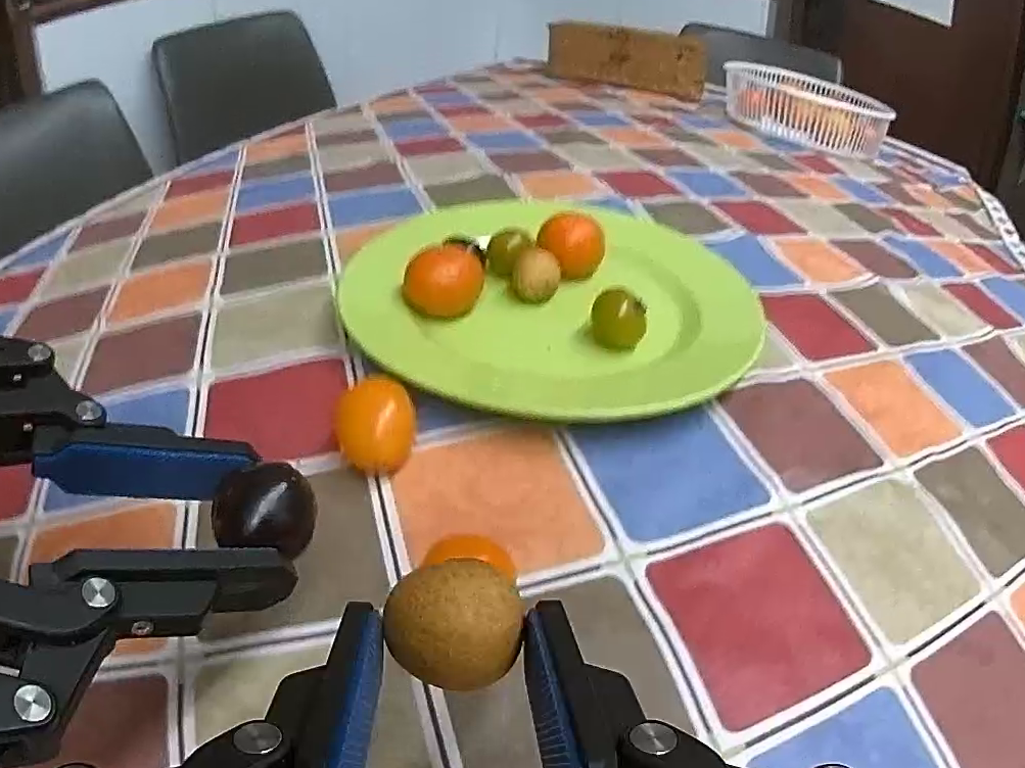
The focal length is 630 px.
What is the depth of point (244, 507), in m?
0.140
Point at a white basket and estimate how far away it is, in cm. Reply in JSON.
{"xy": [809, 106], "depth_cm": 63.2}
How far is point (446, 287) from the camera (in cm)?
29.8
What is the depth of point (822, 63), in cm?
94.8
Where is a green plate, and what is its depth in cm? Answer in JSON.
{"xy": [700, 349], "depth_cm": 27.8}
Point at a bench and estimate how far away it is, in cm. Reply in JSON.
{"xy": [802, 594], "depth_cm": 19.5}
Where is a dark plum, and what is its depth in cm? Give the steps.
Position in the image: (263, 505)
Endpoints: (214, 498), (315, 517)
Size in pixels = sqrt((315 - 214)^2 + (517 - 498)^2) = 103 px
Physical size: about 2.5 cm
Depth = focal length * physical size / size in pixels = 630 * 2.5 / 103 = 15.3 cm
